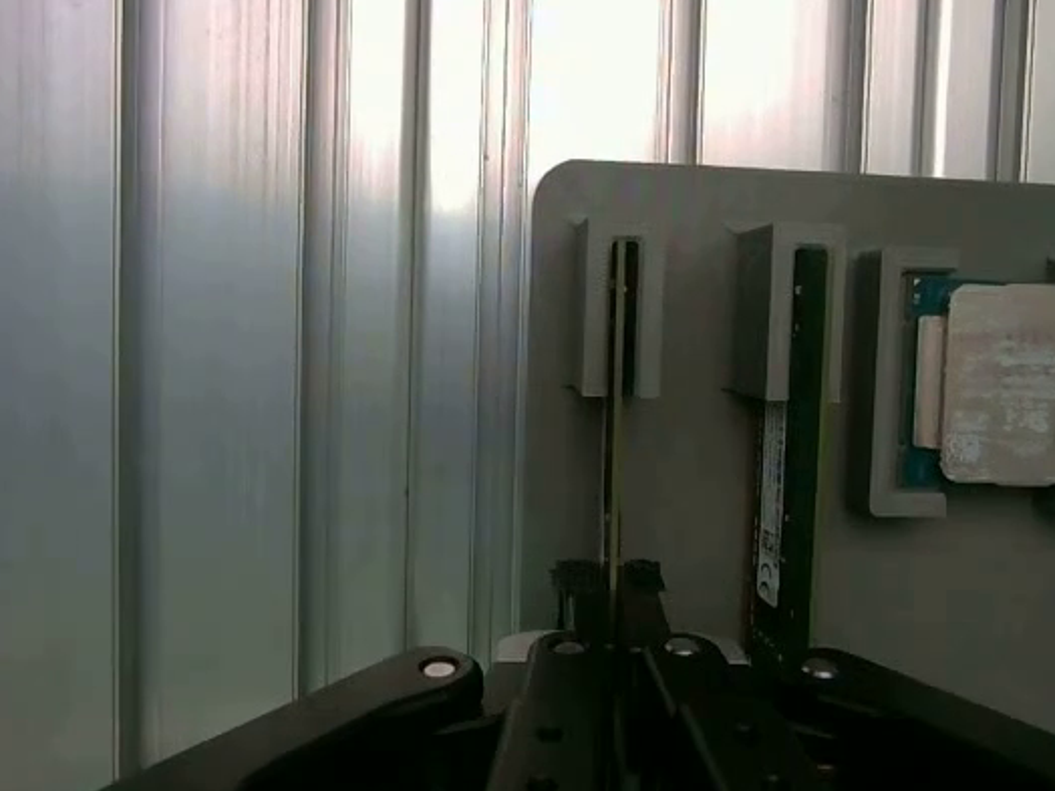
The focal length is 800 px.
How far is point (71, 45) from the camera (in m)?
0.172
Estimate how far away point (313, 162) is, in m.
0.177
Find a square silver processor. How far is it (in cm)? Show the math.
Location: (1035, 353)
Edge pixels: (1014, 486), (1029, 283)
Size in the image = sqrt((1029 - 1014)^2 + (486 - 283)^2) = 204 px
Physical size: about 4.4 cm
Depth = focal length * physical size / size in the image = 800 * 4.4 / 204 = 17.3 cm
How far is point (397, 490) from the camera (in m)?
0.180
